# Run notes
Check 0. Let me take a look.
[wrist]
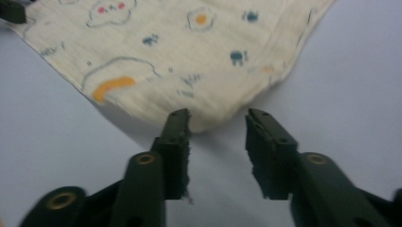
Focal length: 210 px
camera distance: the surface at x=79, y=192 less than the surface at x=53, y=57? yes
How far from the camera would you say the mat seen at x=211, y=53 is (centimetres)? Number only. 18.3
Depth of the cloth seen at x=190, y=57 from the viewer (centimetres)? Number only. 18.4
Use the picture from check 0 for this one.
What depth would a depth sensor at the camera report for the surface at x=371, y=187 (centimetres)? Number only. 12.6
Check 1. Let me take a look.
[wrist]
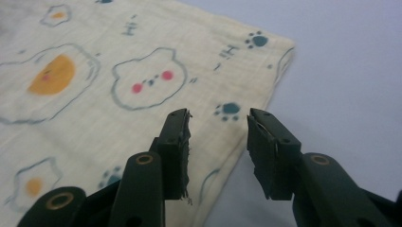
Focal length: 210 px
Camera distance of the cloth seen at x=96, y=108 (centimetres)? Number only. 14.2
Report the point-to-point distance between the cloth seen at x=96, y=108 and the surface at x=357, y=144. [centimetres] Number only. 16.5
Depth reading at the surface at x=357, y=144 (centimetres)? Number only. 11.7
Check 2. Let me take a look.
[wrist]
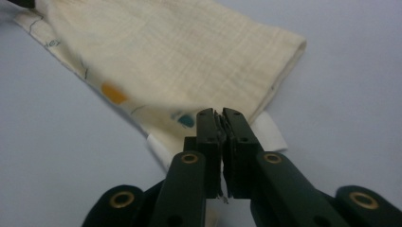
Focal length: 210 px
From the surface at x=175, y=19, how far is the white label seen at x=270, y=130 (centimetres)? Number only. 14.7
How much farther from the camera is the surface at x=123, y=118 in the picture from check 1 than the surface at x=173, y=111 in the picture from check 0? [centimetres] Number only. 3.3
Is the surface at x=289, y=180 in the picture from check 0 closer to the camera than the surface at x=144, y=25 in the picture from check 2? yes
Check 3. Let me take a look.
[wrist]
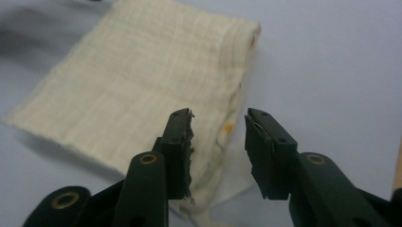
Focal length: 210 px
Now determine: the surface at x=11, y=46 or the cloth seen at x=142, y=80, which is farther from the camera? surface at x=11, y=46
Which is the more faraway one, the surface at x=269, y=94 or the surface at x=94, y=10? surface at x=94, y=10
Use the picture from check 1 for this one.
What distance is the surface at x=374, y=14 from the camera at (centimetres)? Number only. 16.4
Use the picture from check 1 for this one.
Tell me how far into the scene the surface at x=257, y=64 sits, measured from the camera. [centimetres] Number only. 14.9
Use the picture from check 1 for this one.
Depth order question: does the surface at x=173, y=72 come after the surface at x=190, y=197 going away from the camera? yes
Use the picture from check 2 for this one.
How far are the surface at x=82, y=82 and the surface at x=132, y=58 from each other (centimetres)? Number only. 4.8
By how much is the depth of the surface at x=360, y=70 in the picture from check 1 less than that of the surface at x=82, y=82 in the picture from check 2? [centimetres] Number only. 4.0
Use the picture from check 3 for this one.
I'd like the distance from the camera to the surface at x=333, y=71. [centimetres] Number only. 16.5
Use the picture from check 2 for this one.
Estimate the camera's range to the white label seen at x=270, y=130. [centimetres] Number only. 13.8
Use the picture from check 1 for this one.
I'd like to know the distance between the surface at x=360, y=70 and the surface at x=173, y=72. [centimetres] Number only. 13.1
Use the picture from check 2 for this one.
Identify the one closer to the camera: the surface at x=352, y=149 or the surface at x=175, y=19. surface at x=352, y=149
